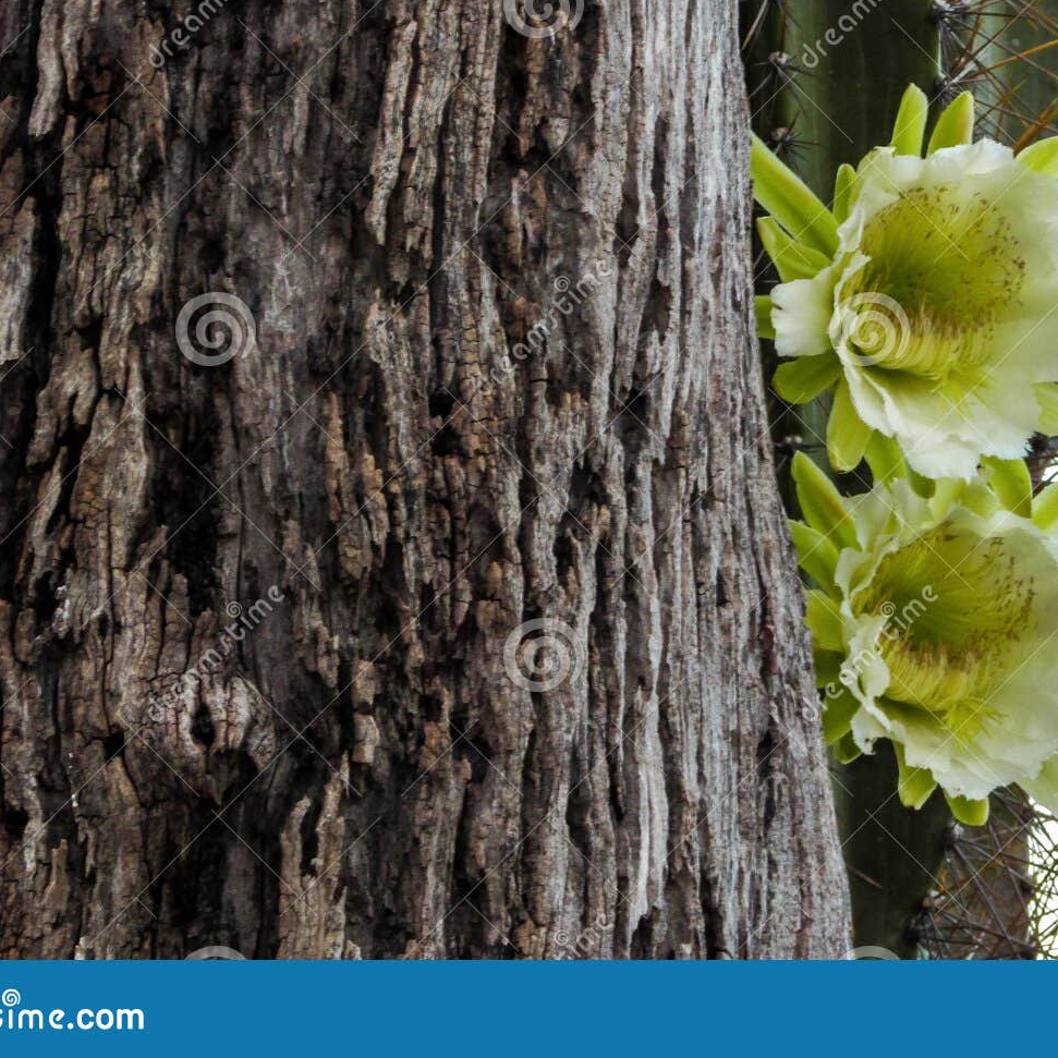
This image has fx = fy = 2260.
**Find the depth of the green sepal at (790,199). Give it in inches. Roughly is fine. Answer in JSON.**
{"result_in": 30}

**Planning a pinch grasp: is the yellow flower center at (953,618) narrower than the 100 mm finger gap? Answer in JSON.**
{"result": true}

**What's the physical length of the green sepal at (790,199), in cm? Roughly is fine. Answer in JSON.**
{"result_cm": 5}

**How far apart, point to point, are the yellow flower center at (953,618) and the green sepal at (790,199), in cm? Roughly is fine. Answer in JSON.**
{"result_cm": 16}

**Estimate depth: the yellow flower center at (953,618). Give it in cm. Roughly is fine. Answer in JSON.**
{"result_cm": 79}

